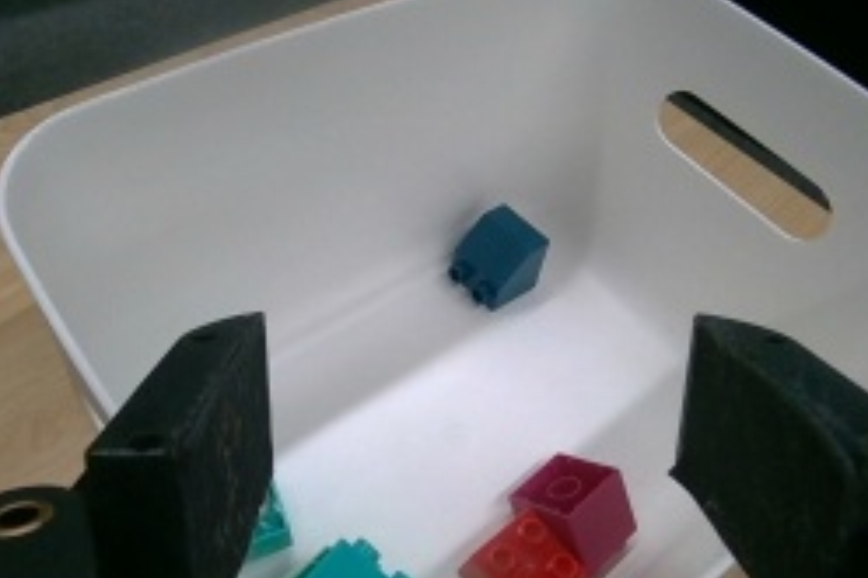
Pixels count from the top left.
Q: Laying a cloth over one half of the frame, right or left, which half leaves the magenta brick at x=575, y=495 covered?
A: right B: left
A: A
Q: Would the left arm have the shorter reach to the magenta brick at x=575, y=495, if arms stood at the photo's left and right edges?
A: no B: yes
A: A
